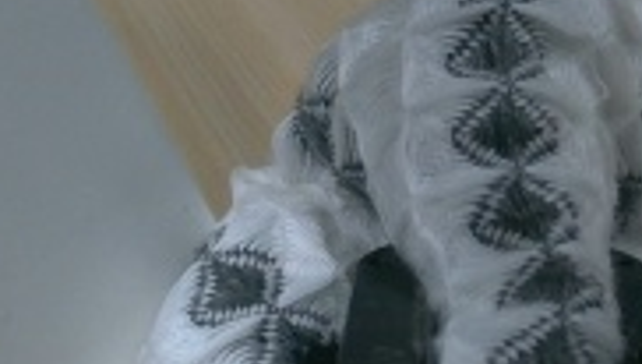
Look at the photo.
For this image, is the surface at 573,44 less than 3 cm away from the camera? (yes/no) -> No.
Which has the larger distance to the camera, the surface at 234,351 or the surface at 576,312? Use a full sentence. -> In this photo, of the surface at 234,351 and the surface at 576,312, the more distant one is the surface at 234,351.
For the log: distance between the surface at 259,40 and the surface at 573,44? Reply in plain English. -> Straight-line distance, the surface at 259,40 to the surface at 573,44: 15.8 cm.
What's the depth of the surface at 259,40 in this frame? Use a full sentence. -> Relative to the camera, the surface at 259,40 sits at a depth of 22.3 cm.
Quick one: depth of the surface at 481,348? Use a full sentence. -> The distance from the camera to the surface at 481,348 is 6.2 cm.
